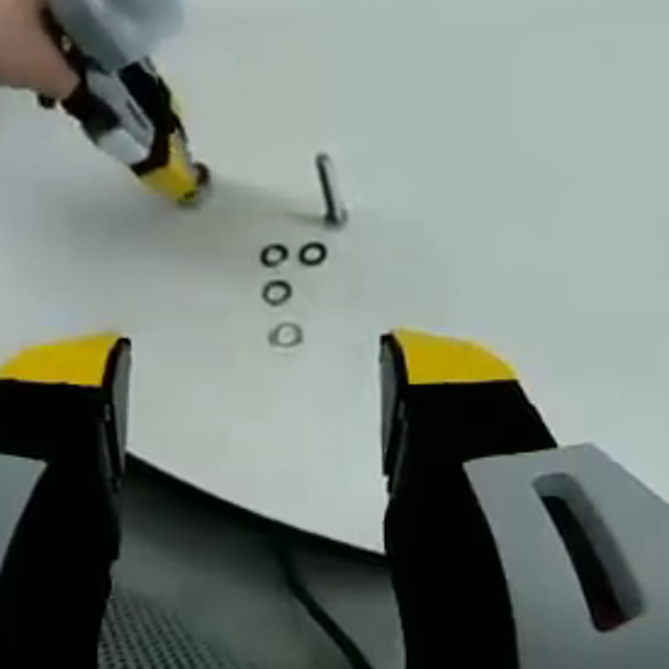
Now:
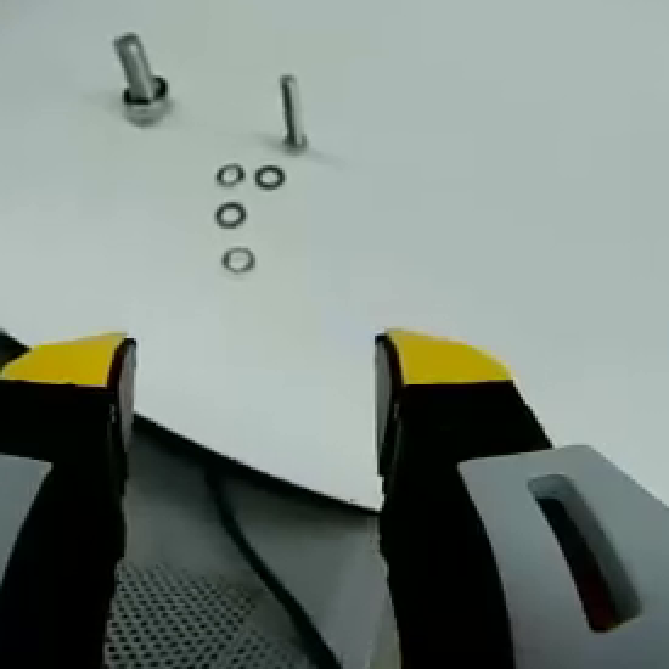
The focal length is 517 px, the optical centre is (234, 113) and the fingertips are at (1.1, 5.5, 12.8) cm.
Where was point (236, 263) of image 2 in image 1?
[284, 338]
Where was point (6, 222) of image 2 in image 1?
[56, 308]
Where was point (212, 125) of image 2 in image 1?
[254, 206]
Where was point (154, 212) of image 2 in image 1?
[202, 294]
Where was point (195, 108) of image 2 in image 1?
[237, 190]
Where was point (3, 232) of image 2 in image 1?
[54, 317]
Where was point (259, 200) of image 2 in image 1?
[303, 276]
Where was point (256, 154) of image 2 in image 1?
[298, 233]
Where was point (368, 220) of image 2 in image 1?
[411, 285]
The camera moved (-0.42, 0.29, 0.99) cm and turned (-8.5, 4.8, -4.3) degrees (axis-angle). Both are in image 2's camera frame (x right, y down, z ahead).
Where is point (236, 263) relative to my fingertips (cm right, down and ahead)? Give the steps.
In image 1: (284, 338)
Lens distortion: too large to triangulate
Depth ≈ 28.3 cm
Right of the camera ≈ 0.1 cm
Down from the camera ≈ 8.5 cm
From the fingertips = (right, down, depth) − fingertips = (0.1, 8.5, 28.3) − (1.1, 5.5, 12.8) = (-1.0, 3.0, 15.5) cm
Would closing now pinch that exact spot? no
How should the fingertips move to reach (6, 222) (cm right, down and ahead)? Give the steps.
In image 1: (56, 308)
Lens distortion: too large to triangulate
Depth ≈ 33.0 cm
Right of the camera ≈ -15.9 cm
Down from the camera ≈ 7.7 cm
From the fingertips = (right, down, depth) − fingertips = (-15.9, 7.7, 33.0) − (1.1, 5.5, 12.8) = (-17.0, 2.2, 20.2) cm
Would closing now pinch that exact spot? no
